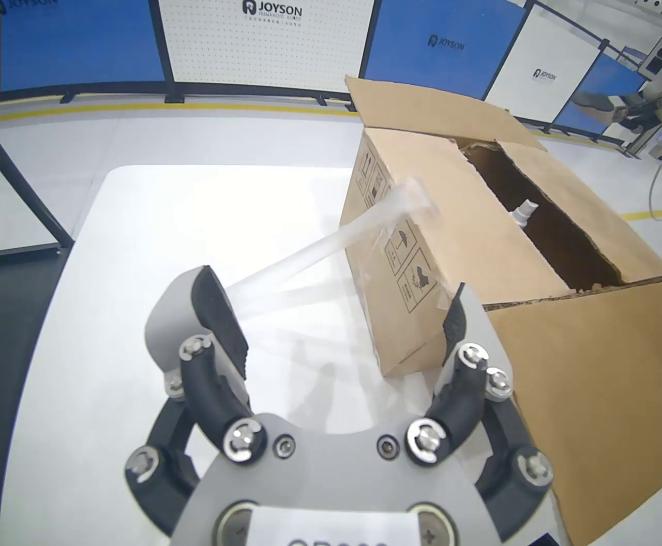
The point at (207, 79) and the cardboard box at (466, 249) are 2.4 m apart.
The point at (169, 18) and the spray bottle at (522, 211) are 2.3 m apart.
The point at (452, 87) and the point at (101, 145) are 2.9 m apart.
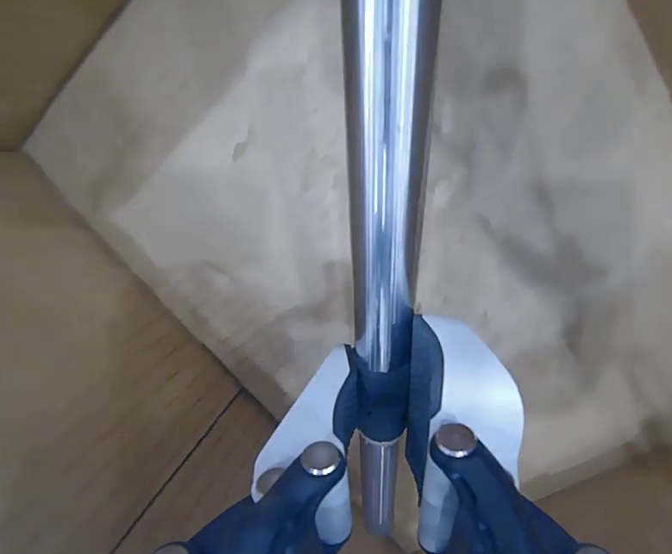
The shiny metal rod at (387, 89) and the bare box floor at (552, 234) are 0.1 m apart.
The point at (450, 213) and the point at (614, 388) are 0.1 m apart.
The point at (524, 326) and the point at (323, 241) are 0.1 m apart.
